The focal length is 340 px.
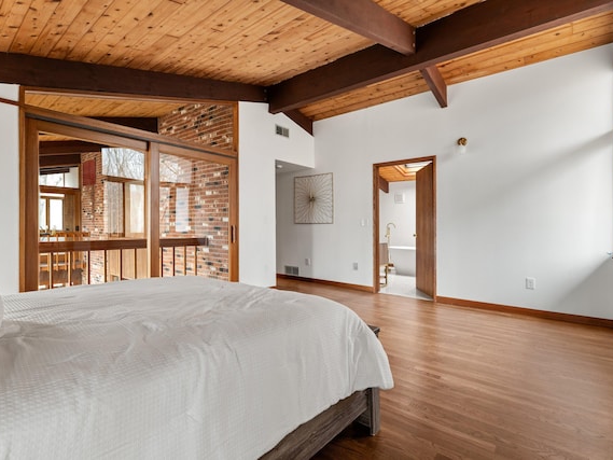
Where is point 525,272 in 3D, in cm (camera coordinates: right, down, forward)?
(257, 49, 393)

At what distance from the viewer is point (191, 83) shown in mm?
4219

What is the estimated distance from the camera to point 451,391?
6.93 feet

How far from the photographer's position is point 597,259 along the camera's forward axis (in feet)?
11.6

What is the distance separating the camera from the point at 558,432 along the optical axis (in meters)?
1.69

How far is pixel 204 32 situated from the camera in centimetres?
319

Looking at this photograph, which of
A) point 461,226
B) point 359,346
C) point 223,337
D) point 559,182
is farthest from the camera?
point 461,226

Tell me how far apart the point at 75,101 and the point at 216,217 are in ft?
6.45

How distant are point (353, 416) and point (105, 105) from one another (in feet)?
12.4

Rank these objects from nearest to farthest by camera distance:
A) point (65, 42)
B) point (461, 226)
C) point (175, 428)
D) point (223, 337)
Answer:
point (175, 428)
point (223, 337)
point (65, 42)
point (461, 226)

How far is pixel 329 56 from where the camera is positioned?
3971 mm

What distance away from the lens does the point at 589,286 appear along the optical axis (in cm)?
356

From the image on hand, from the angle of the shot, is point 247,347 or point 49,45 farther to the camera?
point 49,45

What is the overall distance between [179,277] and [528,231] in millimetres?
3819

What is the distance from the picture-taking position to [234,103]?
15.6 feet

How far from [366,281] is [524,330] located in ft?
7.80

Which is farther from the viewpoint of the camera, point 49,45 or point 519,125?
point 519,125

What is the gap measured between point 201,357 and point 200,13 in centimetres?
291

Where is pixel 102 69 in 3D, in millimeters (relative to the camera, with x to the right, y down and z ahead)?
(-2078, -1640, 3526)

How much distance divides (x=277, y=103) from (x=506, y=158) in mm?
3126

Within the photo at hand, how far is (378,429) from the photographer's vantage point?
1.73 meters

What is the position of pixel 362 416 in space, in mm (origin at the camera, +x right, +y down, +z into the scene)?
(285, 946, 1720)

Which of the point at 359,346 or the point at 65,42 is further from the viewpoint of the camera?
the point at 65,42
